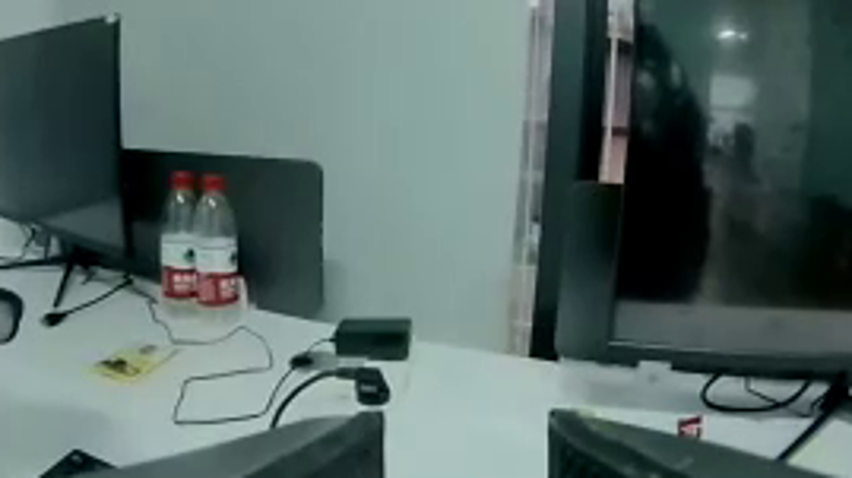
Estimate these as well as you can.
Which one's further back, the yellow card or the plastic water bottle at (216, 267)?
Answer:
plastic water bottle
